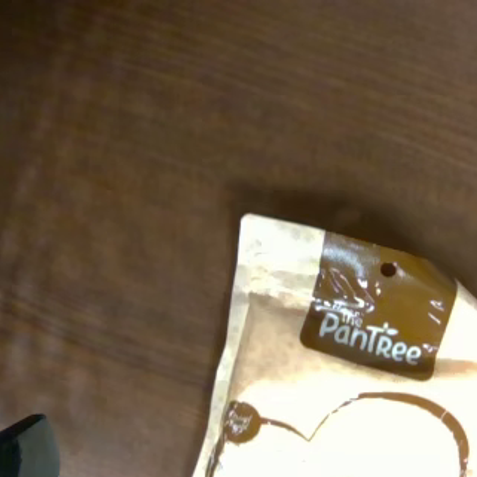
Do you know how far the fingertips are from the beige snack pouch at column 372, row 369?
about 15.6 cm

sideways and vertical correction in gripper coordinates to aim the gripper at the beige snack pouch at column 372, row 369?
3.8 cm to the right, 8.2 cm down

